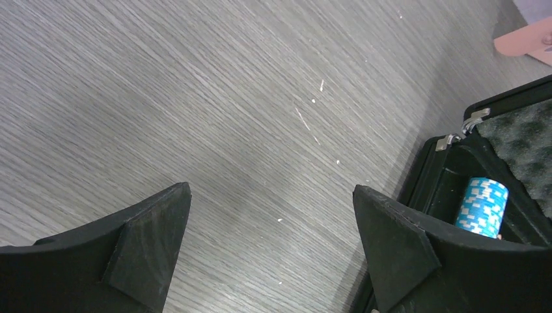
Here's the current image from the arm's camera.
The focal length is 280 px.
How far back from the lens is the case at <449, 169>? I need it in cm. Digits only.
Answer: 28.7
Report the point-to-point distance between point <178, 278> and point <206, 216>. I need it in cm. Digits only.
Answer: 4.1
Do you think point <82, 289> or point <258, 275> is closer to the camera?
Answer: point <82, 289>
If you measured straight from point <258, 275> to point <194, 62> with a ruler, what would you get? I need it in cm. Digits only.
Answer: 15.6
